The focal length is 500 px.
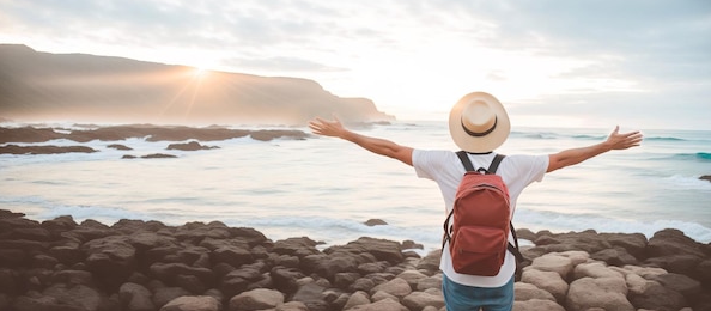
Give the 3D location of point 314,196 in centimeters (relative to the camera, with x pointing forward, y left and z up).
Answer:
(1540, 126, -126)

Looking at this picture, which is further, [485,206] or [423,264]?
[423,264]

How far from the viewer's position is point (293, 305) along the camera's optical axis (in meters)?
4.76

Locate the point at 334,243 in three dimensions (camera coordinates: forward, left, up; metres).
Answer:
(9.36, 0.39, -1.63)

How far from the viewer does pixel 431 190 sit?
1616cm

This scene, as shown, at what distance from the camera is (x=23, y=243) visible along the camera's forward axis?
20.4ft

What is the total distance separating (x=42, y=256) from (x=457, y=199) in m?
5.43

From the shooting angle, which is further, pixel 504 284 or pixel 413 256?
pixel 413 256

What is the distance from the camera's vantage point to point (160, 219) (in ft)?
36.6

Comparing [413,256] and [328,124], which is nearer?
[328,124]

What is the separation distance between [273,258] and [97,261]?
82.6 inches

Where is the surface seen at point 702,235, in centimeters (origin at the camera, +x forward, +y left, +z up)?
(1097, -748, -172)

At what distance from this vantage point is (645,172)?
24.5 m

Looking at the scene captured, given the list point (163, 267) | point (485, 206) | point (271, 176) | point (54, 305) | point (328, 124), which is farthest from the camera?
point (271, 176)

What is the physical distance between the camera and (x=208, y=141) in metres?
44.7

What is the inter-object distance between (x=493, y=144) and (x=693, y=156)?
38.7m

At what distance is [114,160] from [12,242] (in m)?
20.0

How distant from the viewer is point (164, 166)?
2243cm

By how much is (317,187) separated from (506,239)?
50.3 ft

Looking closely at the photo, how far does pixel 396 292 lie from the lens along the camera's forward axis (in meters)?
5.30

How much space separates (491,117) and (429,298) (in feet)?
9.38

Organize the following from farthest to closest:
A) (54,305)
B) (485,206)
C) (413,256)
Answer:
(413,256) > (54,305) > (485,206)

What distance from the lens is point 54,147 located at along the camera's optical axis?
26947 millimetres
